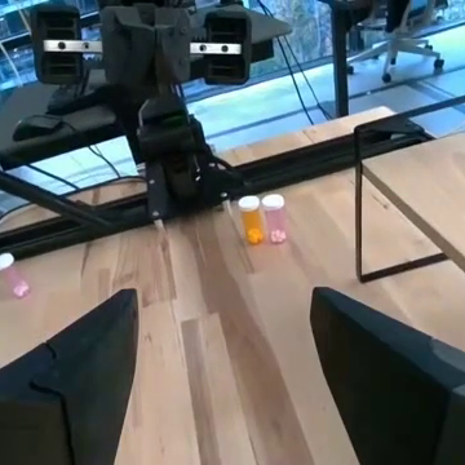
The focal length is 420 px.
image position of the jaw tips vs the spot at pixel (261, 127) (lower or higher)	lower
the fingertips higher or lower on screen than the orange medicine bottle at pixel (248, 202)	lower
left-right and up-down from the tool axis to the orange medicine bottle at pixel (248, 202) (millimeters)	right: 60, down: 95
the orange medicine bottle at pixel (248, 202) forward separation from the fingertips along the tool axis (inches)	16.3
